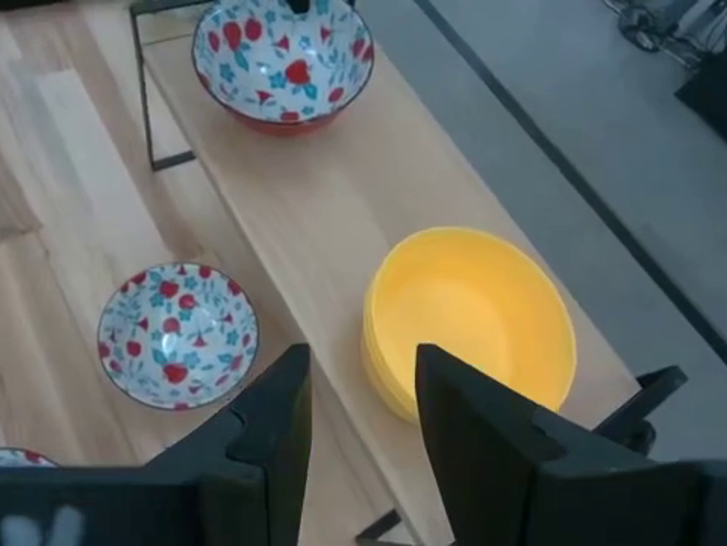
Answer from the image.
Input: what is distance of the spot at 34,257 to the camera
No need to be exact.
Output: Roughly 41 centimeters.
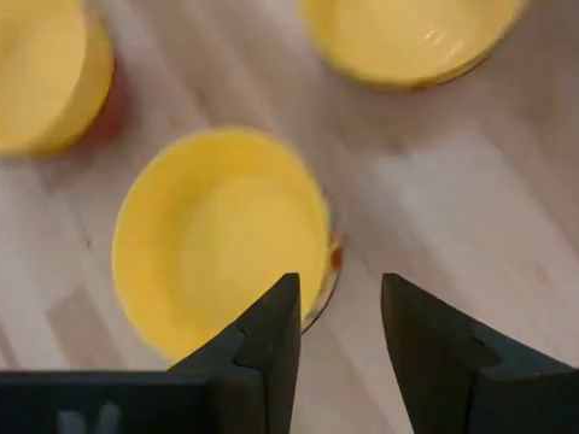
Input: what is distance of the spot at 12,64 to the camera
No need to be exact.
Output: Roughly 28 centimeters.
